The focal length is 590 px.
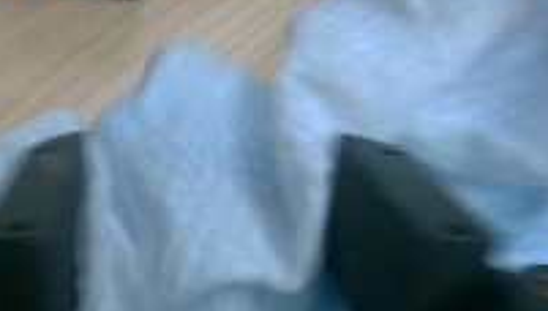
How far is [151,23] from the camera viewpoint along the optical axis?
213mm

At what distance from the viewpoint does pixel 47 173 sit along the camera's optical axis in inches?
3.38

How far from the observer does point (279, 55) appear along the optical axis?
218 millimetres

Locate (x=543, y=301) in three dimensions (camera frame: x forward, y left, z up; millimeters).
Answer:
(72, -29, -16)

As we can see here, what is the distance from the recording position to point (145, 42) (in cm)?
20.7

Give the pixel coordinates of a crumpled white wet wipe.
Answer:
[451,69]

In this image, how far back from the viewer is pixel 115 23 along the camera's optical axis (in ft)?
0.686

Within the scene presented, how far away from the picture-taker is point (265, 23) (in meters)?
0.225

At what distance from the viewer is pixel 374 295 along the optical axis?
0.301 ft

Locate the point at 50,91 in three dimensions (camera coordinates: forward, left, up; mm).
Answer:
(188, 74, 22)

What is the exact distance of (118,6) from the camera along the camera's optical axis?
21.4 centimetres
